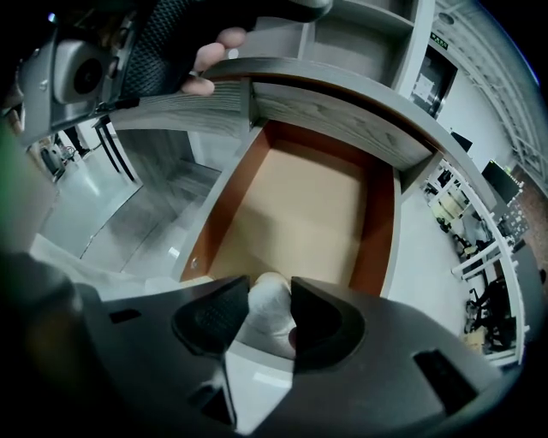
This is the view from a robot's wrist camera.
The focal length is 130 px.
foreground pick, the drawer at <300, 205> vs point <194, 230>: point <194, 230>
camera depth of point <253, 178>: 0.189 m
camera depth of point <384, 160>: 0.123 m
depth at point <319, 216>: 0.170 m
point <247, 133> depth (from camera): 0.149 m
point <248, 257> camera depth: 0.158 m
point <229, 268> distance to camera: 0.154 m
